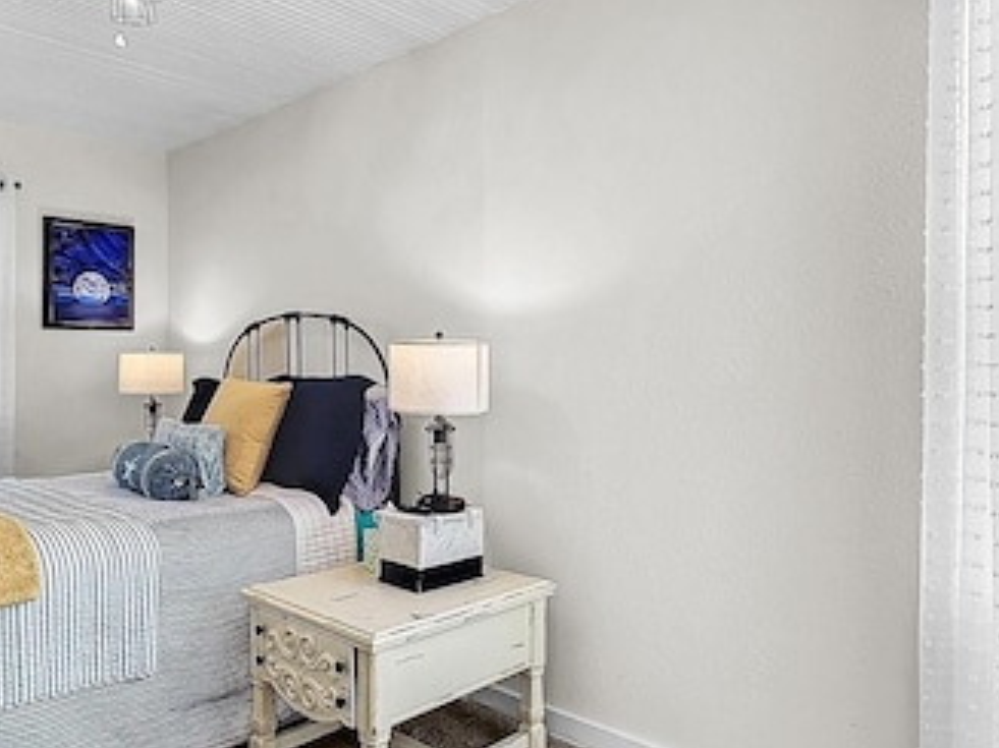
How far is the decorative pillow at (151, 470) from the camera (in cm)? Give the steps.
Endpoints: (113, 463), (202, 482)
Real size ≈ 32.8 cm
Size in the image = √((202 - 113)² + (482 - 463)²) = 91 px
Focal length ≈ 880 px
Distance from the camera = focal length × real size / size in the image = 880 × 32.8 / 91 = 317.2 cm
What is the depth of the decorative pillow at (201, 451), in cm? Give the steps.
Endpoints: (204, 423), (204, 495)
Real size ≈ 26.4 cm
Size in the image = 495 - 423 = 72 px
Distance from the camera = focal length × real size / size in the image = 880 × 26.4 / 72 = 322.7 cm
